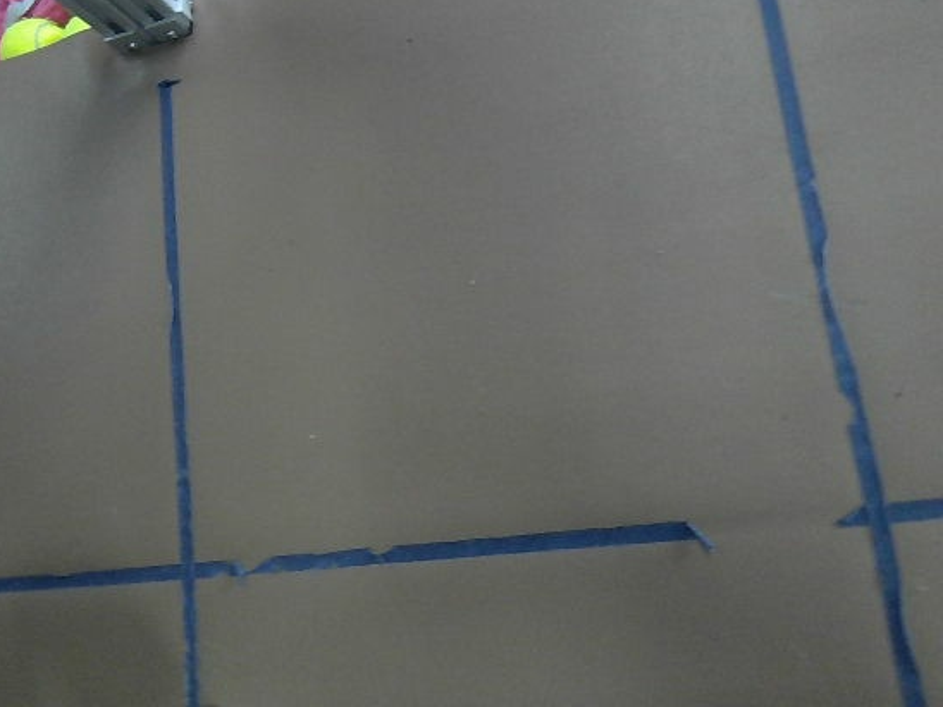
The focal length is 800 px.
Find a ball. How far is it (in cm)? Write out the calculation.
Pixel: (31, 35)
Endpoints: (1, 45), (55, 24)
Size in the image = sqrt((55 - 1)^2 + (45 - 24)^2) = 58 px
True size ≈ 5.0 cm
Distance from the camera = focal length * true size / size in the image = 800 * 5.0 / 58 = 69.0 cm
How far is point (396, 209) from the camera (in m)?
0.510
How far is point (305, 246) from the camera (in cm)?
52.6
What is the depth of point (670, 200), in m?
0.457
